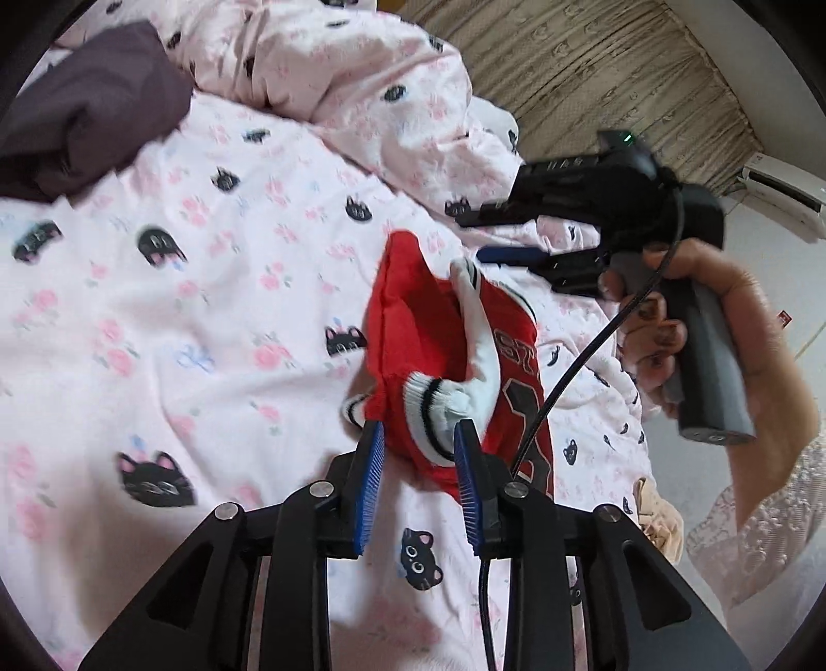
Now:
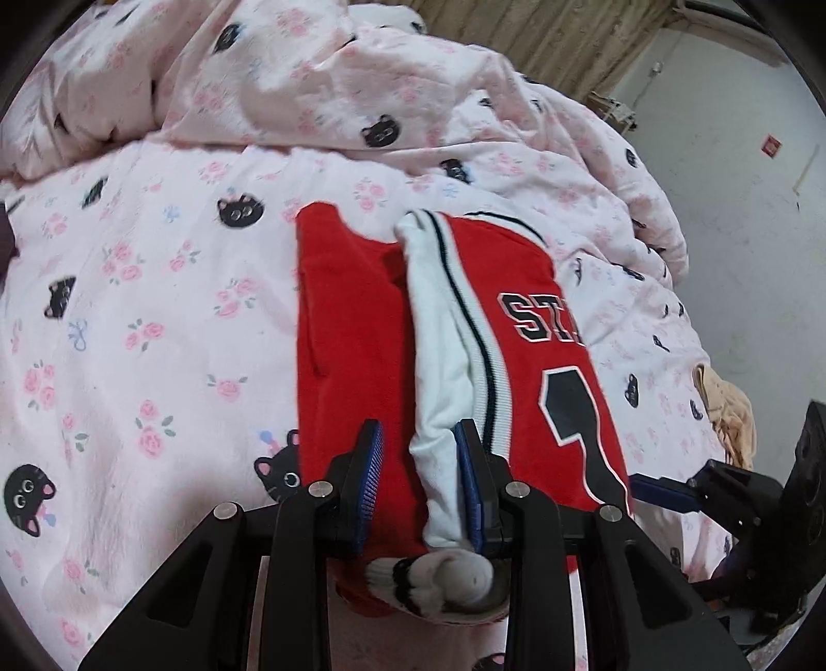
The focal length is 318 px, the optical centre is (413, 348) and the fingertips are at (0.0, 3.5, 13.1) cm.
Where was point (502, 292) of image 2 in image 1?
[497, 329]
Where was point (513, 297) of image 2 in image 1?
[503, 334]
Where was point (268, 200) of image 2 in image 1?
[376, 214]
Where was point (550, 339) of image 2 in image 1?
[519, 364]
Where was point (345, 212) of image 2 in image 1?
[420, 245]
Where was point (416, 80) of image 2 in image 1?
[493, 183]
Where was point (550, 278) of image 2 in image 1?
[531, 339]
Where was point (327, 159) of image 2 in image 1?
[418, 209]
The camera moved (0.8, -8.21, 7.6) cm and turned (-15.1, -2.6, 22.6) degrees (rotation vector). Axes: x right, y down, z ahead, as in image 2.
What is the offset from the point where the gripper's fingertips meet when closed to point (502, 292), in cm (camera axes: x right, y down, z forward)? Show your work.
In image 1: (497, 329)
Lens distortion: small
With the camera's turn undone = (497, 329) rotated by (15.1, 2.6, -22.6) degrees = (486, 206)
Shift in y = 206 − 292 = -86 px
Pixels from centre = 206 − 348 = -142 px
Depth = (focal length × move down − pixels from centre × move ahead) / shift = (318 × (-8.21) − (-142) × 7.6) / (-86) = (-2610.78 − (-1079.2)) / (-86) = -1531.58 / (-86) = 17.8 cm
Right of the camera ≈ 5.2 cm
Down from the camera ≈ -3.3 cm
Offset = (right, down, depth) − fingertips = (5.2, -3.3, 17.8) − (0.0, 3.5, 13.1) = (5.2, -6.8, 4.7) cm
If I closed now, would that point be between the fingertips? no
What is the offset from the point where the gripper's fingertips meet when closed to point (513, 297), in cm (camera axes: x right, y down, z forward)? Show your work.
In image 1: (503, 334)
Lens distortion: small
With the camera's turn undone = (503, 334) rotated by (15.1, 2.6, -22.6) degrees = (494, 208)
Shift in y = 208 − 297 = -89 px
Pixels from centre = 208 − 348 = -140 px
Depth = (focal length × move down − pixels from centre × move ahead) / shift = (318 × (-8.21) − (-140) × 7.6) / (-89) = (-2610.78 − (-1064)) / (-89) = -1546.78 / (-89) = 17.4 cm
Right of the camera ≈ 5.7 cm
Down from the camera ≈ -2.9 cm
Offset = (right, down, depth) − fingertips = (5.7, -2.9, 17.4) − (0.0, 3.5, 13.1) = (5.7, -6.4, 4.3) cm
If I closed now, would that point be between the fingertips? no
